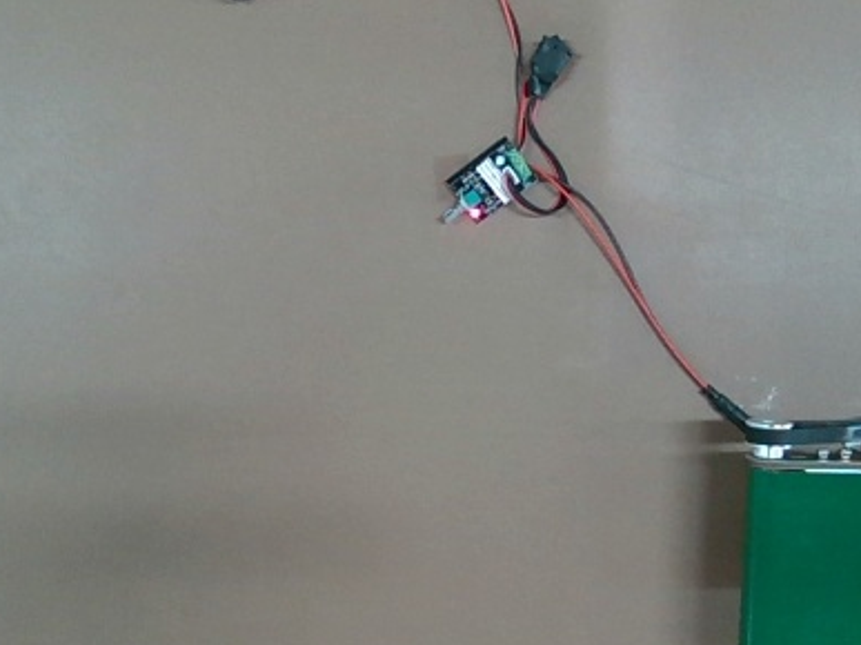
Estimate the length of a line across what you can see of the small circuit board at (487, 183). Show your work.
Physical size ≈ 6.4 cm
Edges: (444, 216), (523, 158)
Apparent size = √((523 − 444)² + (216 − 158)²) = 98 px
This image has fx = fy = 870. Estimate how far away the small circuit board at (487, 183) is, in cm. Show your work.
Distance = focal length × physical size / apparent size = 870 × 6.4 / 98 = 56.8 cm
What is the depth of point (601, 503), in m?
0.592
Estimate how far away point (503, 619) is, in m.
0.600
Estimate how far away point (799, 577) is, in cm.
52.5
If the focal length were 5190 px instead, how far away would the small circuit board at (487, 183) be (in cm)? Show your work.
Distance = focal length × physical size / apparent size = 5190 × 6.4 / 98 = 338.9 cm
